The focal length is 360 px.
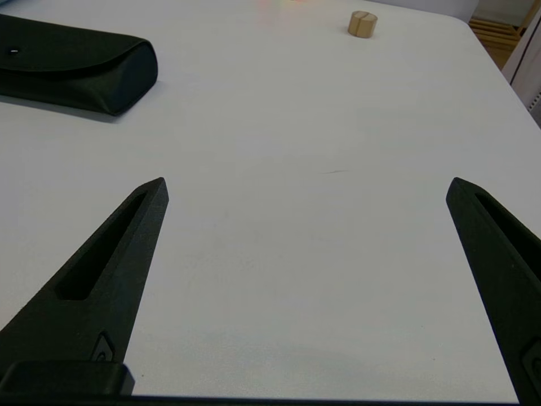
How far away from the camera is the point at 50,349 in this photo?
7.1cm

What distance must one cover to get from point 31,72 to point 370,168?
1.077ft

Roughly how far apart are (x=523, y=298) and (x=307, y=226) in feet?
0.650

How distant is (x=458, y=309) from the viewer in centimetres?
24.6

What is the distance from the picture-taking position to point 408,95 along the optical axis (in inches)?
17.31

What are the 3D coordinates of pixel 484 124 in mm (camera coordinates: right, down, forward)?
(244, -89, 411)

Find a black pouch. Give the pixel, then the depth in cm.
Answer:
(32, 56), 34.9 cm

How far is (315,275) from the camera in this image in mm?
253

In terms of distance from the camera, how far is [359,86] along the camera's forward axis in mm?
443

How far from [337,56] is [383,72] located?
0.224 feet

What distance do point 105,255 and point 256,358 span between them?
0.466 ft

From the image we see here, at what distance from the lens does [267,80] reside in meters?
0.435

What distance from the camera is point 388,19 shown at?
624mm

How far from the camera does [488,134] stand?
0.397 meters

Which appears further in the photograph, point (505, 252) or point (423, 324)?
point (423, 324)

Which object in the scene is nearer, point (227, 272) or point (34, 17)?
point (227, 272)

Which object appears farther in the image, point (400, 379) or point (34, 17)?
point (34, 17)

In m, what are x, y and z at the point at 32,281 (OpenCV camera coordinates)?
(-0.152, 0.050, 0.232)
